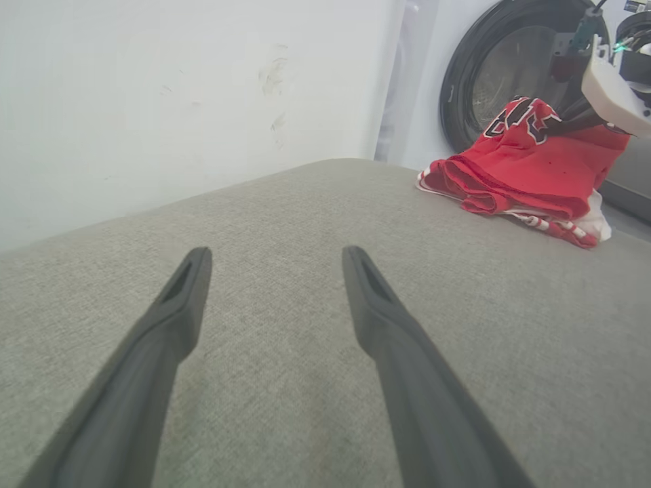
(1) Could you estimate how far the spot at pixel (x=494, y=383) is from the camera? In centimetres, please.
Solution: 17.7 centimetres
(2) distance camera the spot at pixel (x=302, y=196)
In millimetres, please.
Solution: 382 millimetres
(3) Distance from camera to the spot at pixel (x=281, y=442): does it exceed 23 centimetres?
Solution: No
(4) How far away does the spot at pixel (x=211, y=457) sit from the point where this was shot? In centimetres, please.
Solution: 11.9 centimetres
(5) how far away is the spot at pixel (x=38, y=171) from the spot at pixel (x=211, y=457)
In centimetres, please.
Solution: 44.3 centimetres
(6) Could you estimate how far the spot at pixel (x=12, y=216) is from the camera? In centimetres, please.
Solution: 36.7 centimetres
